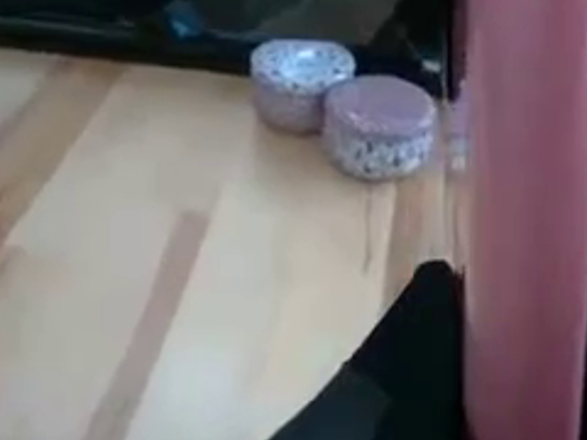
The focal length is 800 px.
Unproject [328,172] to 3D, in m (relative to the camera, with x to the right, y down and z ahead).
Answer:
(0.022, -0.028, 0.461)

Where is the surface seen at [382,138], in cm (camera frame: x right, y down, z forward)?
(5.0, -4.5, 43.3)

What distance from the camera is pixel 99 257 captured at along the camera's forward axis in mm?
407

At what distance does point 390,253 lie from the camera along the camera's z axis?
16.11 inches

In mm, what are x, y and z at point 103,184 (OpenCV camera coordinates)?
(-99, -20, 452)

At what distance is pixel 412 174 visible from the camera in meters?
0.46

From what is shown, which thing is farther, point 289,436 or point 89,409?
point 89,409

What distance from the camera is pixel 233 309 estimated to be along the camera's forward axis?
1.246 ft

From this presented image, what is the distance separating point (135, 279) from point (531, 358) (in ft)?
1.13

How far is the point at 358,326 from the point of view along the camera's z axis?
37.1cm

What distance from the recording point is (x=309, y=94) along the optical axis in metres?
0.47

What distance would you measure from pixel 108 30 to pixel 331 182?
203mm

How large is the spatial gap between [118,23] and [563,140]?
533 mm

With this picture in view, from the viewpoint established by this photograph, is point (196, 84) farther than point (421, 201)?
Yes

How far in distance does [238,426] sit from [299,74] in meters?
0.22

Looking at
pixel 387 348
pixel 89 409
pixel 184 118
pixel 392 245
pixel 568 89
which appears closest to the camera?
pixel 568 89

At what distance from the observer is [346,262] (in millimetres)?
403

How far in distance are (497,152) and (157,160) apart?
0.42m

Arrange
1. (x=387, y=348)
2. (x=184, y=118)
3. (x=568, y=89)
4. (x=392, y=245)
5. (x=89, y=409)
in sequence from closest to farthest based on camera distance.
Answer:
1. (x=568, y=89)
2. (x=387, y=348)
3. (x=89, y=409)
4. (x=392, y=245)
5. (x=184, y=118)

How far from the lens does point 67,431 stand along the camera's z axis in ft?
1.08

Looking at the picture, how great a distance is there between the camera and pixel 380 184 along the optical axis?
1.486 feet
